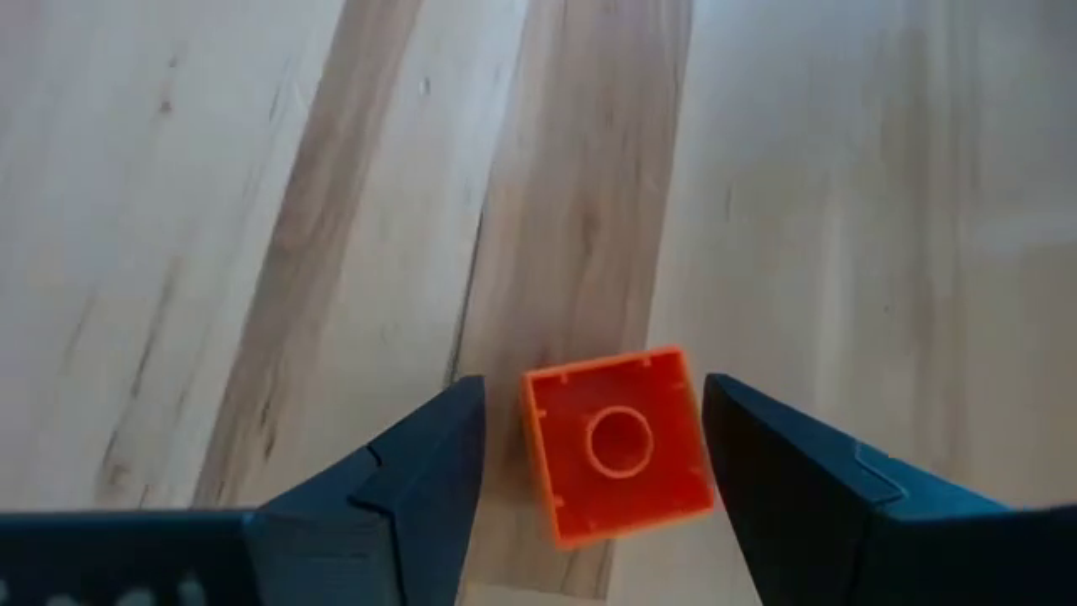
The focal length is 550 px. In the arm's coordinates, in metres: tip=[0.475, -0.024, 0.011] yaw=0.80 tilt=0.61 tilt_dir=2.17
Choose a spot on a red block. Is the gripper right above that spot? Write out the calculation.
Red block: pixel (615, 445)
Going straight down, the gripper lands at: (601, 398)
Offset right in the picture ≈ 0.002 m
Offset up in the picture ≈ -0.009 m
Picture right, in the arm's axes = (cos(yaw), sin(yaw)) = (cos(0.80), sin(0.80)) = (0.697, 0.717)
Picture up, in the arm's axes = (-sin(yaw), cos(yaw)) = (-0.717, 0.697)
Move = offset right × picture right + offset up × picture up = 0.002 × (0.697, 0.717) + (-0.009) × (-0.717, 0.697) = (0.008, -0.005) m
Goal = tip + move = (0.475, -0.024) + (0.008, -0.005) = (0.483, -0.029) m
Distance to move = √(0.008² + (-0.005)²) = 0.009 m
Lined up (within 0.02 m)? 0.009 < 0.02, so yes
